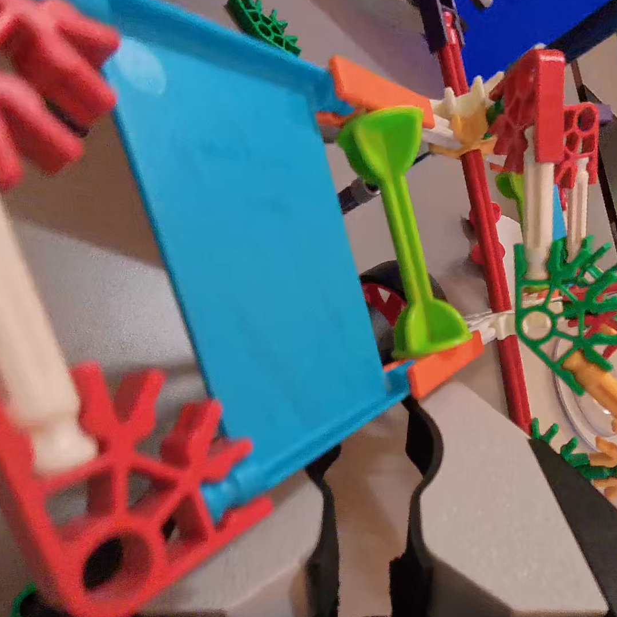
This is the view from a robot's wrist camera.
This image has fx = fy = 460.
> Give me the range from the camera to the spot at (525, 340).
It's roughly 11.8 cm from the lens.
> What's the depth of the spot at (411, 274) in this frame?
Around 10.1 cm.
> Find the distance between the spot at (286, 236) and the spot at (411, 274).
Approximately 3.3 cm.
